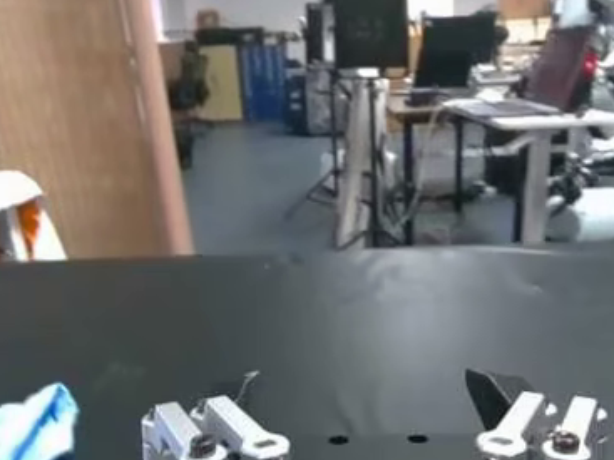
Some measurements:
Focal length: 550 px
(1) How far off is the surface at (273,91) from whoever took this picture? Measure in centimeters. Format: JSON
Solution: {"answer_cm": 653.7}
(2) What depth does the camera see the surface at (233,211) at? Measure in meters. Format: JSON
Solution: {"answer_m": 3.717}
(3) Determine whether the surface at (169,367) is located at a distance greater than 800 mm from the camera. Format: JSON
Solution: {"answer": false}
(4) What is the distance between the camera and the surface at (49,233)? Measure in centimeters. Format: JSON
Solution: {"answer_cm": 135.5}
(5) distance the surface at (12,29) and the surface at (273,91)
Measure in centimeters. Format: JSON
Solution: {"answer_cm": 490.5}
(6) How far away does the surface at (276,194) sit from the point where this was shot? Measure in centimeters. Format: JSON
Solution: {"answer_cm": 404.5}
